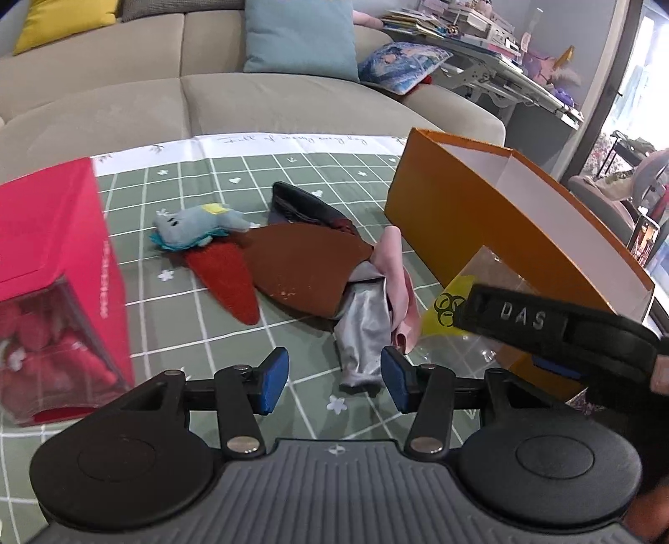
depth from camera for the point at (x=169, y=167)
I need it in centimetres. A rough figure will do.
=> 37 cm
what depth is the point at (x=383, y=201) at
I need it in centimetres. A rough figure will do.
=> 40 cm
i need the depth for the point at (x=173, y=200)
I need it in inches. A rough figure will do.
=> 12 in
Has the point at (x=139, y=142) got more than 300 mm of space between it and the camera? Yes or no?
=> Yes
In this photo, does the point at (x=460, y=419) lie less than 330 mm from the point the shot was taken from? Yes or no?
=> Yes
